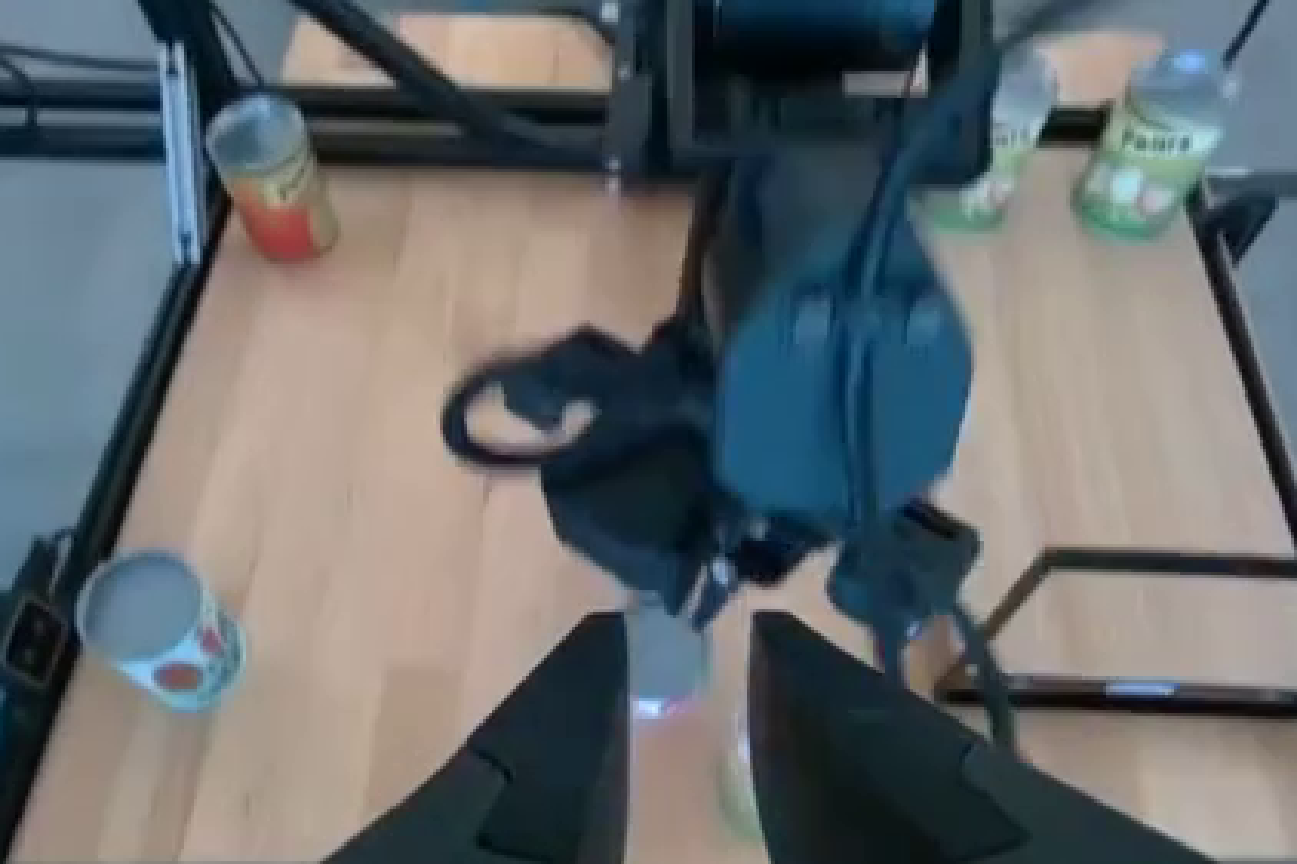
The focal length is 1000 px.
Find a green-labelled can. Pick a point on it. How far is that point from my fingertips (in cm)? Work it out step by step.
Where the fingertips would meet: pixel (684, 666), depth ≈ 10.9 cm
Green-labelled can: pixel (1166, 118), depth ≈ 59.7 cm
Forward = object depth − fingertip depth = 59.7 − 10.9 = 48.8 cm
Right of the fingertips ≈ 34.0 cm
Down from the fingertips ≈ -24.8 cm
Distance = √(forward² + right² + down²) = √(48.8² + 34.0² + (-24.8)²) = 64.4 cm
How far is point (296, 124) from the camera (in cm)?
68.6
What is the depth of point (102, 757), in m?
0.57
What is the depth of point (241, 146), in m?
0.68
